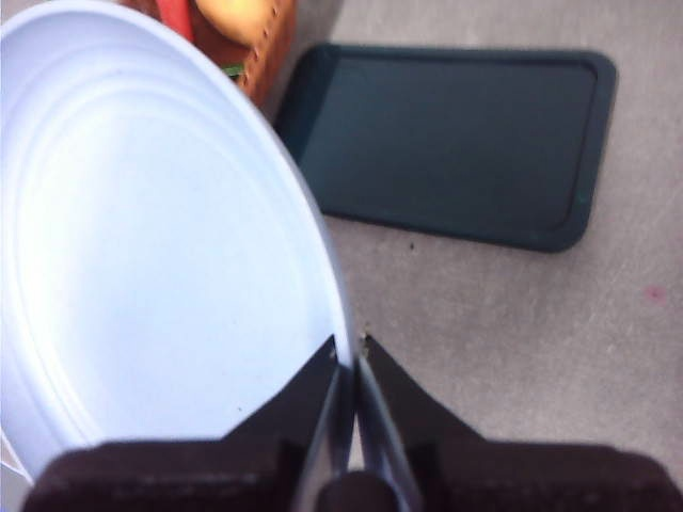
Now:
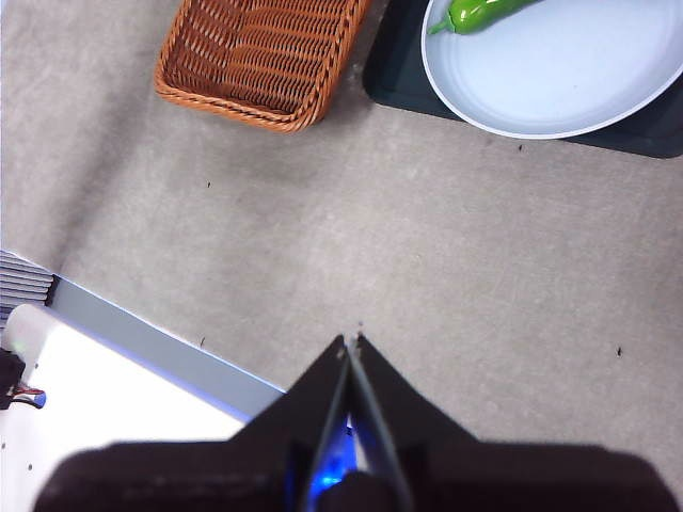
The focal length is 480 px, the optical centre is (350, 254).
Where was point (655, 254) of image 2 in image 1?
[553, 353]
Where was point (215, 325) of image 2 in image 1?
hidden
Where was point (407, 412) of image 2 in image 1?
on the gripper
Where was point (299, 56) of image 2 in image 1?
hidden
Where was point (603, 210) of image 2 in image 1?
[497, 308]
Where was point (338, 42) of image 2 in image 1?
hidden
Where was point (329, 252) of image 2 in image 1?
hidden
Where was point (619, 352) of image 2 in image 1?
hidden
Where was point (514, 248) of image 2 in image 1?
[412, 352]
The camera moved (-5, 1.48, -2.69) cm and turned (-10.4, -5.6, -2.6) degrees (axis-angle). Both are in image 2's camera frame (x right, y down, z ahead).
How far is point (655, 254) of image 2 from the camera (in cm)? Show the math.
Same point in image 1: (553, 353)
Lens distortion: small
With the camera's turn undone = (553, 353) rotated by (10.4, 5.6, 2.6) degrees = (603, 277)
Disparity in x = 603 - 655 = -52 px
Pixels from centre = 603 - 350 = 253 px
Depth = (focal length · move right - pixels from centre · move ahead) / disparity = (480 · (-5) - 253 · (-2.69)) / (-52) = (-2400 - (-680.57)) / (-52) = -1719.43 / (-52) = 33.1 cm
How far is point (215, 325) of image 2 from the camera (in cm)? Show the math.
Same point in image 1: hidden, so can't triangulate
Depth by eye ≈ 45.8 cm
